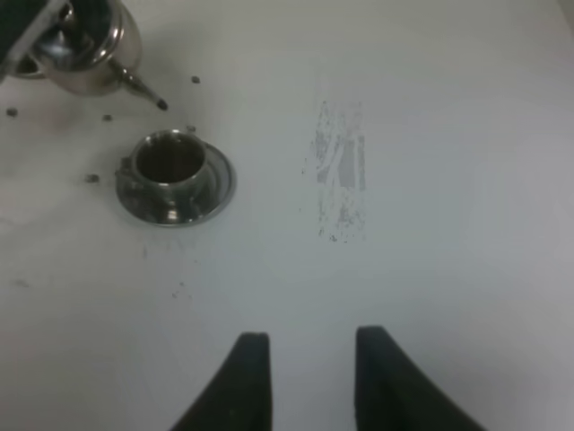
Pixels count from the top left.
<question>Is the spot at pixel <543, 16> less than 1000mm from the camera? Write 1 for yes and 0 for no.</question>
<answer>1</answer>
<question>Tell me the distance between the camera and the spot at pixel <151, 265>. In mm, please. Leave out the unit.</question>
<answer>413</answer>
<question>The spot at pixel <378, 86> vs the spot at pixel <204, 372>: is the first one farther from the camera? Write 1 for yes and 0 for no.</question>
<answer>1</answer>
<question>What's the camera depth reading for the spot at pixel <395, 244> in mm? Leave out the unit.</question>
<answer>438</answer>
<question>From this vantage point, how far off is the spot at pixel <63, 206> in mm? Leave out the unit.</question>
<answer>440</answer>
<question>Would you say the spot at pixel <548, 177> lies more than 200mm from where the camera is? Write 1 for yes and 0 for no.</question>
<answer>1</answer>
